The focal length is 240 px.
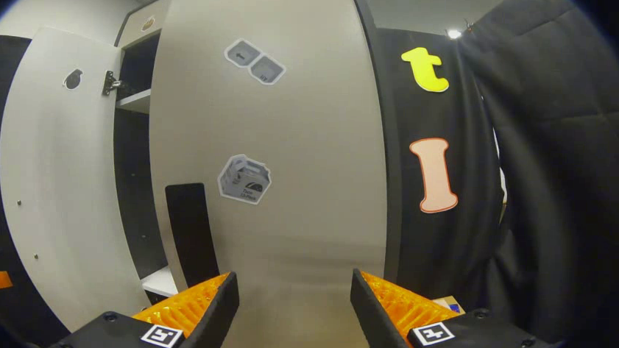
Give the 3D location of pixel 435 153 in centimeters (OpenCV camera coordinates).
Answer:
(48.2, -8.9, 80.9)

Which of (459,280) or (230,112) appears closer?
(230,112)

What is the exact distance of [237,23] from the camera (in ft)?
0.844

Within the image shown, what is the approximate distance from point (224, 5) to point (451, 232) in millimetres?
1019

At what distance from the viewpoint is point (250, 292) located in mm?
281

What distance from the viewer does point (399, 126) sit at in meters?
0.824

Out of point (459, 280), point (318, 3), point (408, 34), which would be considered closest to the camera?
point (318, 3)

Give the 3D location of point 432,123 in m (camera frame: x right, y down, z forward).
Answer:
(0.487, -0.226, 0.823)

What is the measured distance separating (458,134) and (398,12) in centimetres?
80.7

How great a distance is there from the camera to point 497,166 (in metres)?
0.749

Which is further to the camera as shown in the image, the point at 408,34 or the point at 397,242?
the point at 408,34

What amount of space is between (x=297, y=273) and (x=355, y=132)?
0.208 metres

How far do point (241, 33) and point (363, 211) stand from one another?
30.8 cm

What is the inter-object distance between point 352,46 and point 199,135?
23.2 centimetres

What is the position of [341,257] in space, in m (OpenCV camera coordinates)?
(0.041, 0.116, 0.274)

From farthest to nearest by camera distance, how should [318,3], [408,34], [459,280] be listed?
[408,34] > [459,280] > [318,3]

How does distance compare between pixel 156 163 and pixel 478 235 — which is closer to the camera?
pixel 156 163

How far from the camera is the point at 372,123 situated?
0.262 metres

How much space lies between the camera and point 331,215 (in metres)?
0.271

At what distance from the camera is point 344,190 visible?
0.269 meters

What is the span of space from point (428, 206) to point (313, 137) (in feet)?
2.333

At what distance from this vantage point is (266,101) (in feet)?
0.863

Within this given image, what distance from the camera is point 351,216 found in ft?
0.887
